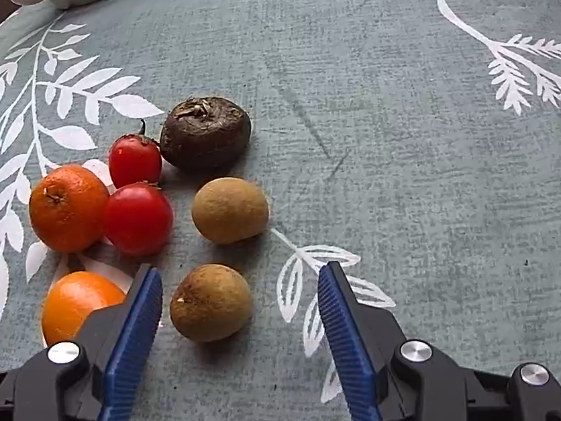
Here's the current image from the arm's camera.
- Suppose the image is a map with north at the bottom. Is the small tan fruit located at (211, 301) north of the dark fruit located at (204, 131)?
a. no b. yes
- b
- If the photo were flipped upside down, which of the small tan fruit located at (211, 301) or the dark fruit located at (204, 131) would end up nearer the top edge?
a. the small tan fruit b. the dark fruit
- a
